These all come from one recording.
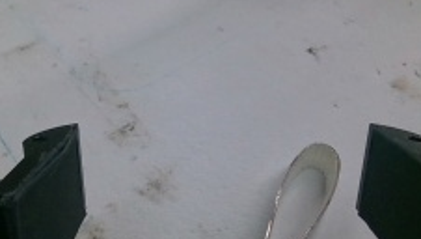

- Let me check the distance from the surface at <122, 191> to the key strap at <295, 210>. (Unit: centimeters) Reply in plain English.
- The surface at <122, 191> and the key strap at <295, 210> sit about 8 centimeters from each other.
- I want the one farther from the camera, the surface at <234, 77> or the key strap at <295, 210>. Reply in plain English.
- Of the two, the surface at <234, 77> and the key strap at <295, 210>, the farther is the surface at <234, 77>.
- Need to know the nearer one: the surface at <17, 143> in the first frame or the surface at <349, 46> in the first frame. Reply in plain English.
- Between the surface at <17, 143> in the first frame and the surface at <349, 46> in the first frame, the one that comes first in depth is the surface at <17, 143> in the first frame.
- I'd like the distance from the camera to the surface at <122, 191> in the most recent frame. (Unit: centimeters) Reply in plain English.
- Measured from the camera, the surface at <122, 191> in the most recent frame is 18 centimeters away.
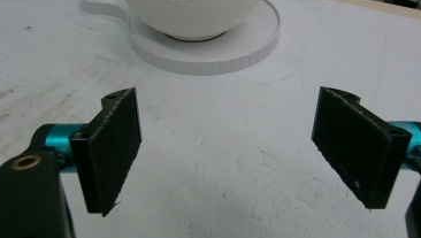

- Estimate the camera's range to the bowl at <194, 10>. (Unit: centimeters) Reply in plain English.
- Judging by eye, the bowl at <194, 10> is 19 centimeters from the camera.
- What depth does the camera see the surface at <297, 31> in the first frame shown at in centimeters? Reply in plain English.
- The estimated depth of the surface at <297, 31> in the first frame shown from the camera is 26 centimeters.
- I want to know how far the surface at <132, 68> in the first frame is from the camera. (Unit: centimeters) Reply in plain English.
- In camera coordinates, the surface at <132, 68> in the first frame has a depth of 24 centimeters.
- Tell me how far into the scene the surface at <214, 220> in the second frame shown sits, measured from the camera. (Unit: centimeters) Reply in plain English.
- The image puts the surface at <214, 220> in the second frame shown at a depth of 15 centimeters.
